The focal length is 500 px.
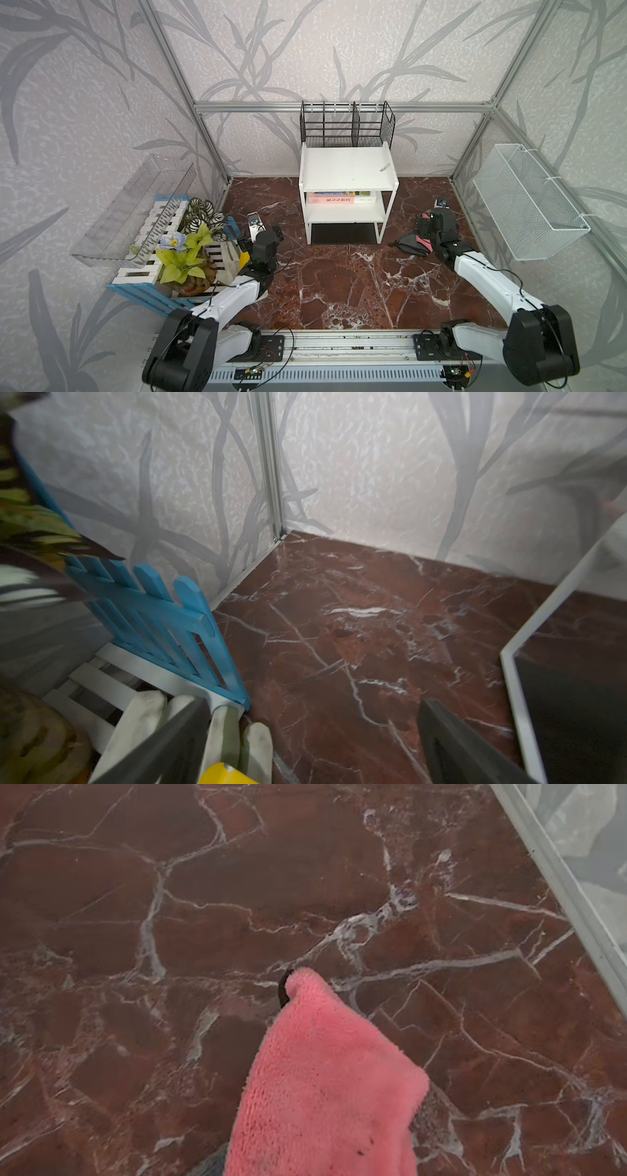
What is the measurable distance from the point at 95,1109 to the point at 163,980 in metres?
0.076

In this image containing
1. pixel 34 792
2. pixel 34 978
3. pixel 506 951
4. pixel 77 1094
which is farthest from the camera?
pixel 34 792

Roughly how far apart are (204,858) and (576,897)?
29.9cm

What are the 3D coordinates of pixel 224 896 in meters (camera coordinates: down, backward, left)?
(-0.051, -0.328, 0.058)

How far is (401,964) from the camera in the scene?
315mm

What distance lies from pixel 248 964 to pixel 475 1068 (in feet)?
0.477

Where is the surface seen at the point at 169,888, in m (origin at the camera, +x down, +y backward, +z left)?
(-0.056, -0.327, 0.094)

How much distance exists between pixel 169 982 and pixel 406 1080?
0.149m

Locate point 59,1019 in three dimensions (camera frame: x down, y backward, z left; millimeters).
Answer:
(20, -281, 140)

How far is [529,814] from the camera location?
45.3 cm

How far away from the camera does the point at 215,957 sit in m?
0.307

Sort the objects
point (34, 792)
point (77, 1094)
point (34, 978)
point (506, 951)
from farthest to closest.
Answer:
1. point (34, 792)
2. point (506, 951)
3. point (34, 978)
4. point (77, 1094)

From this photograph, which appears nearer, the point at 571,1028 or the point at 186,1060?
the point at 186,1060

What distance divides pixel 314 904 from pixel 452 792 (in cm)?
15.7

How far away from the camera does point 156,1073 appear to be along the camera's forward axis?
271mm

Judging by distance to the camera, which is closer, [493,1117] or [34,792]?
[493,1117]

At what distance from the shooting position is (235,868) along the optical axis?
13.36 inches

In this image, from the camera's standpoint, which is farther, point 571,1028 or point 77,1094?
point 571,1028

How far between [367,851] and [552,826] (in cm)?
19.4

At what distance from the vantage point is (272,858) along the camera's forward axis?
0.346m

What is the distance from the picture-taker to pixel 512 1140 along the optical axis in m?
0.269

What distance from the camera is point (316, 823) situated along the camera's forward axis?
0.365 meters

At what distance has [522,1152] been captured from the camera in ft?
0.874
